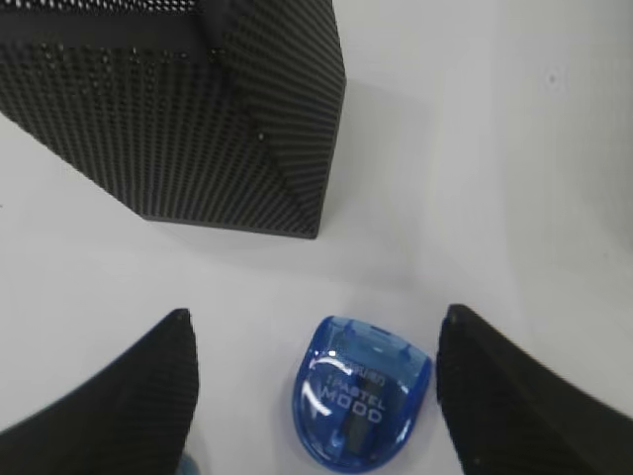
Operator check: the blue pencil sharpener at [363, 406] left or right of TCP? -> right
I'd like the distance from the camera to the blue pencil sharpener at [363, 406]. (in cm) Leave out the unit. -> 13.9
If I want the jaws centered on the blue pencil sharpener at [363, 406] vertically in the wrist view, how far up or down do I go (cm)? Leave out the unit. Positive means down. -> 3.3
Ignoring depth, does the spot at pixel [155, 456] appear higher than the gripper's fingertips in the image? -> no
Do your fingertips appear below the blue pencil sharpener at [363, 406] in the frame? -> no
